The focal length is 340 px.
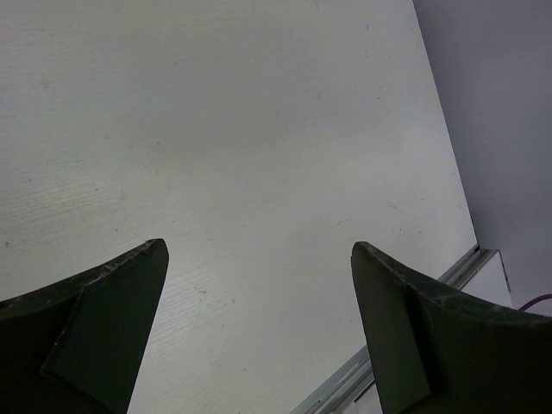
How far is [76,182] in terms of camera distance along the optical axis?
24.8 cm

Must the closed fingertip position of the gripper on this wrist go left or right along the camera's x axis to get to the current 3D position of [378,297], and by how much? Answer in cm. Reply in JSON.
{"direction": "right", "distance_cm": 4.2}

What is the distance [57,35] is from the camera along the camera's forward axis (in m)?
0.251

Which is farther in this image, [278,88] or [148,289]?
[278,88]

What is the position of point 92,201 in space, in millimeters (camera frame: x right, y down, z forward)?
(-133, -7, 254)

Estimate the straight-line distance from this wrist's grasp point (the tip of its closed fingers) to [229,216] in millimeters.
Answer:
178

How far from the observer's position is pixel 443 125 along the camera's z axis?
2.013 ft

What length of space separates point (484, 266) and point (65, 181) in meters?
0.692

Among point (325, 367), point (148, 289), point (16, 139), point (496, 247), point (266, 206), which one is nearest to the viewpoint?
point (148, 289)

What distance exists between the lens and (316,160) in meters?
0.403

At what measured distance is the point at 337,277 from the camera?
40.2cm

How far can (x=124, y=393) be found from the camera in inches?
4.30

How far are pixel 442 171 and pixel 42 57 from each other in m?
0.585

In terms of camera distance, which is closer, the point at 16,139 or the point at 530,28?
the point at 16,139

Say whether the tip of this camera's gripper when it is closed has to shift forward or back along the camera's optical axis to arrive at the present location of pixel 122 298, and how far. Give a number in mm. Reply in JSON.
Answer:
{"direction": "back", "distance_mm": 43}

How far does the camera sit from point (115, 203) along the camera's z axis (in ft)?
0.863

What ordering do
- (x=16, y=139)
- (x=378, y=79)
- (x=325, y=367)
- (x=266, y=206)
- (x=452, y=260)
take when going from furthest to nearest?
(x=452, y=260) > (x=378, y=79) > (x=325, y=367) > (x=266, y=206) > (x=16, y=139)

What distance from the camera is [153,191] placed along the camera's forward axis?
0.926 ft

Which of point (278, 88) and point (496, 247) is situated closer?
point (278, 88)

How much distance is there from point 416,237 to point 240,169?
32.0 cm

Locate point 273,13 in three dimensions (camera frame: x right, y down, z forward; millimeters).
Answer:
(5, -227, 388)

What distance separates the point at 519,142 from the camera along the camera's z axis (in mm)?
582

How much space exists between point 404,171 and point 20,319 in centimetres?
52.5

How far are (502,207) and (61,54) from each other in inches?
28.31

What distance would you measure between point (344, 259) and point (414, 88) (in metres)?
0.340

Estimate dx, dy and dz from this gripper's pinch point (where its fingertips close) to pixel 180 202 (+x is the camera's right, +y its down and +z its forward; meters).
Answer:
(-0.072, -0.024, 0.146)

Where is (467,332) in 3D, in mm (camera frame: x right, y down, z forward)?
(36, 22, 61)
